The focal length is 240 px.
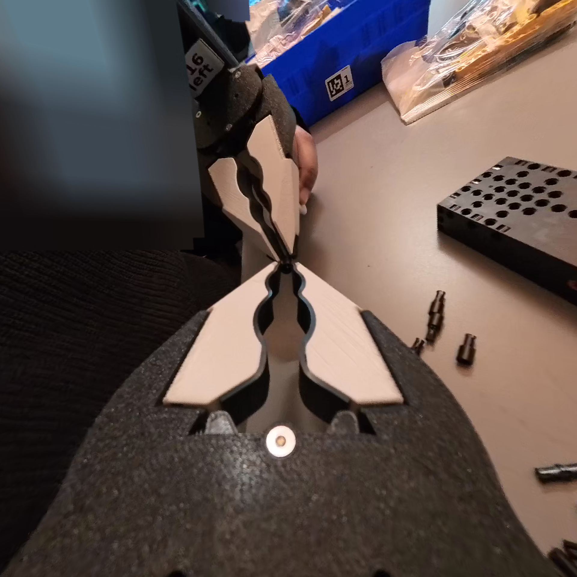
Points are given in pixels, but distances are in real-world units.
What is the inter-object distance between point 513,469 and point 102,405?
0.737ft

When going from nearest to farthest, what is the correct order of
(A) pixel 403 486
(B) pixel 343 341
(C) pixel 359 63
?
(A) pixel 403 486 < (B) pixel 343 341 < (C) pixel 359 63

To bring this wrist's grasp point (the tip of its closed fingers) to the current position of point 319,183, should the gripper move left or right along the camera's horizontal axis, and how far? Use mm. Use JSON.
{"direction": "right", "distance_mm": 39}

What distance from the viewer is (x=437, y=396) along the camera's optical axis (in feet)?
0.21

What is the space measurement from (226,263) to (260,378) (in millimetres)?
329

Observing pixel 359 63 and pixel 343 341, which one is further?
pixel 359 63

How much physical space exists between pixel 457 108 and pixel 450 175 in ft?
0.37

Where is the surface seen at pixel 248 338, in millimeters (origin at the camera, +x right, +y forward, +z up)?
(-14, 83, -17)

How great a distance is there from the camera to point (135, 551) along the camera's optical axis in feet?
0.13

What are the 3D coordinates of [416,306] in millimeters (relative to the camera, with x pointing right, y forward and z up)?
(85, 160, -12)

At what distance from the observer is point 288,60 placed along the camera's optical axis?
0.34 m

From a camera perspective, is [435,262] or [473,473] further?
[435,262]

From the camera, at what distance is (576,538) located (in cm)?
8.7

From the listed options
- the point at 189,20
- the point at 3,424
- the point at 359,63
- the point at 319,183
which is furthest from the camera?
the point at 359,63

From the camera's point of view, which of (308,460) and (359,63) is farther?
(359,63)

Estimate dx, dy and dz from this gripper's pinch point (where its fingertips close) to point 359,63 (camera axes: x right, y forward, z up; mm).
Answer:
(106, 209, 322)

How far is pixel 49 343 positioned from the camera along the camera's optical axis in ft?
0.49

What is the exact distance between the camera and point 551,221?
0.13 metres

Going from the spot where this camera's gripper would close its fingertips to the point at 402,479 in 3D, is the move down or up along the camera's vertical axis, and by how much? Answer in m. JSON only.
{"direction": "down", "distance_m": 0.051}

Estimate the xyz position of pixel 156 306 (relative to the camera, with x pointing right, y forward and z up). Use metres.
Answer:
(-0.114, 0.209, -0.015)

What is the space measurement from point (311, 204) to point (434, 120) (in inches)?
6.33

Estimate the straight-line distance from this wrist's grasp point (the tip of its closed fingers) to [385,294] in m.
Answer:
0.08

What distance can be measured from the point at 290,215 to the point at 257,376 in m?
0.12

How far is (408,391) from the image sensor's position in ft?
0.22

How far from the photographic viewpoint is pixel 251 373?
0.233 feet

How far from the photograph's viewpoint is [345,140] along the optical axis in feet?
1.09

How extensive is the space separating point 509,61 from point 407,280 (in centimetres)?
29.3
